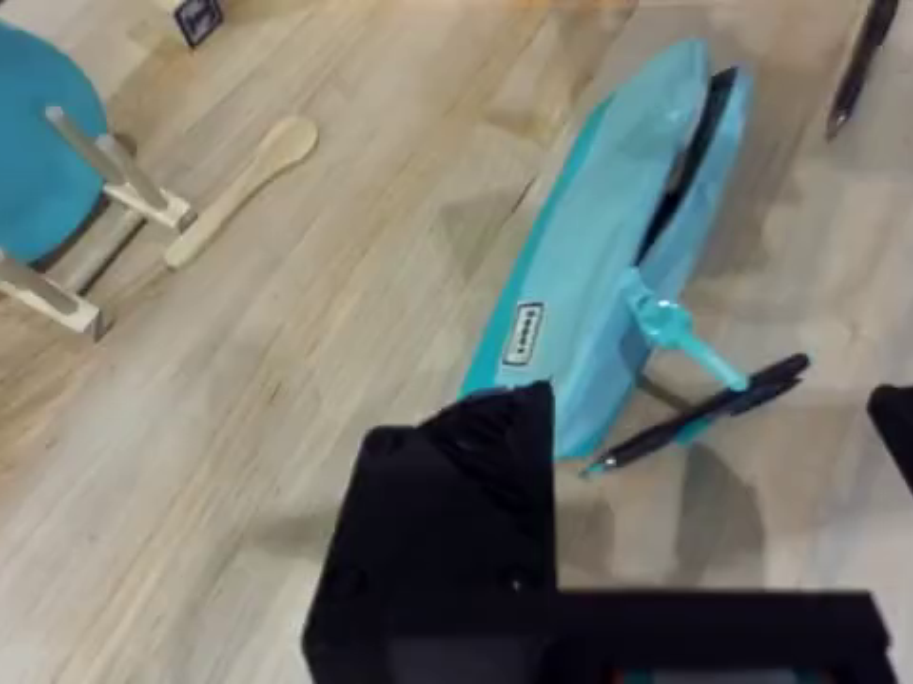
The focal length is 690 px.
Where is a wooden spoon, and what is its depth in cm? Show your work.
Pixel: (290, 141)
Endpoints: (167, 264), (309, 121)
Apparent span = √((309 − 167)² + (264 − 121)²) = 202 px
Physical span ≈ 11.1 cm
Distance from the camera = focal length × physical span / apparent span = 690 × 11.1 / 202 = 37.9 cm
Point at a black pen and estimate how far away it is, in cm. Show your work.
Pixel: (777, 379)
Endpoints: (584, 476), (808, 364)
Apparent span = √((808 − 584)² + (476 − 364)²) = 250 px
Physical span ≈ 14.1 cm
Distance from the camera = focal length × physical span / apparent span = 690 × 14.1 / 250 = 38.9 cm
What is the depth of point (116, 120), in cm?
38.6
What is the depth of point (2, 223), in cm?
32.1
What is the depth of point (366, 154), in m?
0.40
